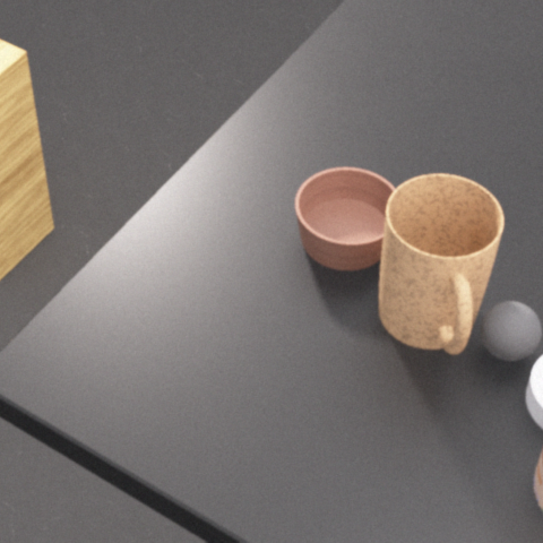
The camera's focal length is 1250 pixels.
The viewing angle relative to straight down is 41°.
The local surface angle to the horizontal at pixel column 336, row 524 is 0°.
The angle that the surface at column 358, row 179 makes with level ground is 82°.
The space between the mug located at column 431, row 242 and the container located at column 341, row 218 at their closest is 1.4 cm.
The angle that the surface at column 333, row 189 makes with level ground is 81°.
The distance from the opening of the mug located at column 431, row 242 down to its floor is 9.3 cm.
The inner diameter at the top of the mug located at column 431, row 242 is 7.2 cm.
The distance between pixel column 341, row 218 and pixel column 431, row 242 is 8.0 cm.
